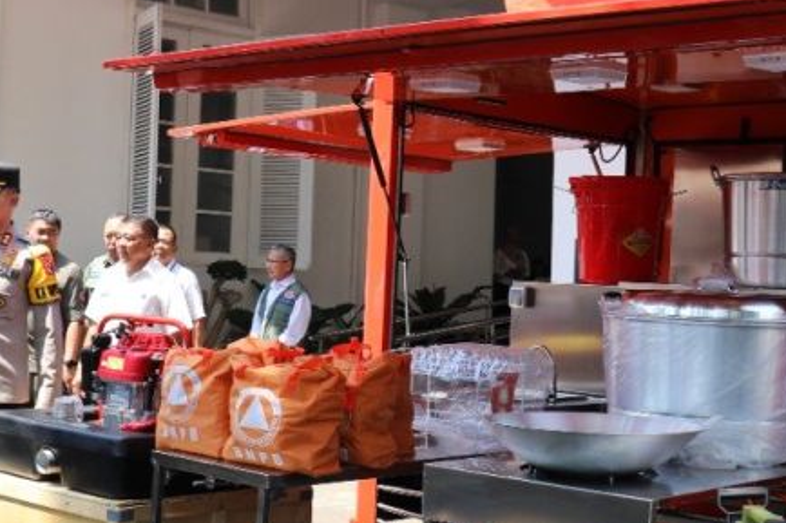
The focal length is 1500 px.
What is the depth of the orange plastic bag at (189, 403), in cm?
482.8
